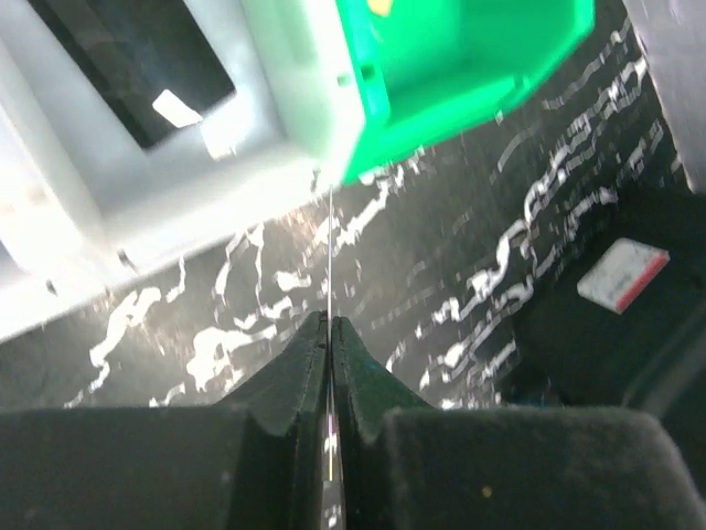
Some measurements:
Prompt: dist the spot at pixel (x=79, y=234) to the spot at pixel (x=517, y=75) (inches)? Roughly is fine.
Response: approx 9 inches

Prompt: Looking at this photo, what's the depth of the spot at pixel (x=60, y=216) (inches)? Roughly is fine.
Response: About 6 inches from the camera.

Prompt: If I'm looking through this camera, how far away is the spot at pixel (x=478, y=246) (inches)? Roughly is fine.
Response: It's about 14 inches away.

Prompt: Check which of the spot at pixel (x=79, y=234) and the spot at pixel (x=68, y=285) is farther from the camera.
Response: The spot at pixel (x=68, y=285) is deeper.

Prompt: farther from camera: the spot at pixel (x=54, y=269) or the spot at pixel (x=517, y=75)?
Response: The spot at pixel (x=517, y=75), it's more distant.

